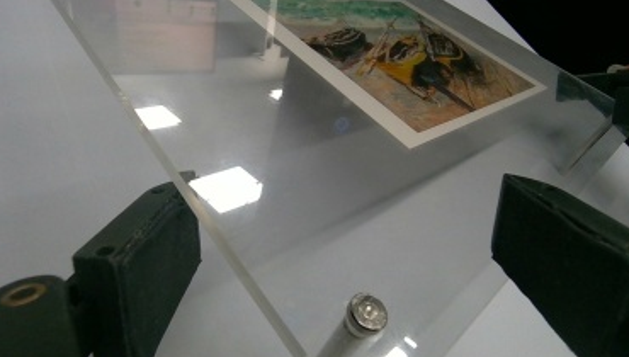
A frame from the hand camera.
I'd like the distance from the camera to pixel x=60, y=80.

around 14.0 cm

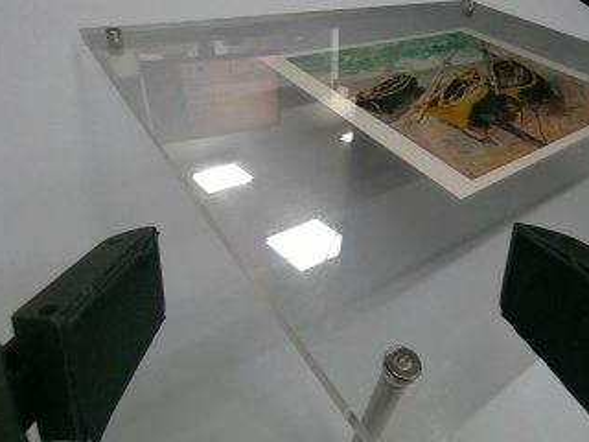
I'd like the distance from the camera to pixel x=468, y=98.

around 20.0 cm

